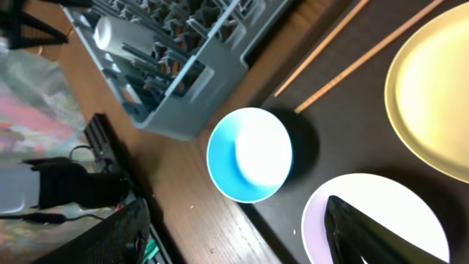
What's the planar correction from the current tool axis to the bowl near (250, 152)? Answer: 2.4 cm to the right, 10.1 cm down
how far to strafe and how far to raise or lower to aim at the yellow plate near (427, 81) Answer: 20.9 cm to the right, 1.5 cm up
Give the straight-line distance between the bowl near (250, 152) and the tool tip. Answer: 25.1 cm
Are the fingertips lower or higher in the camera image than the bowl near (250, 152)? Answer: lower
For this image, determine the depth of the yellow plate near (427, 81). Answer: 25.3 cm
